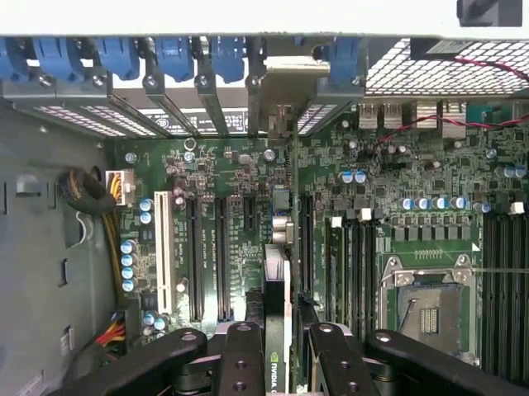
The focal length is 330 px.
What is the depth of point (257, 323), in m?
0.12
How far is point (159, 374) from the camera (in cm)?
8.5
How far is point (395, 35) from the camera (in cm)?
9.1
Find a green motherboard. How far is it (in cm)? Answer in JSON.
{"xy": [413, 190], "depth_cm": 24.6}
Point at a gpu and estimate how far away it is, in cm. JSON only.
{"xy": [278, 289], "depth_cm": 13.3}
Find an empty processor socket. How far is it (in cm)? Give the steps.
Position in the image: (430, 309)
Edge pixels: (397, 319), (460, 319)
Size in the image = 460 - 397 = 63 px
True size ≈ 5.1 cm
Distance from the camera = focal length × true size / size in the image = 330 × 5.1 / 63 = 26.7 cm
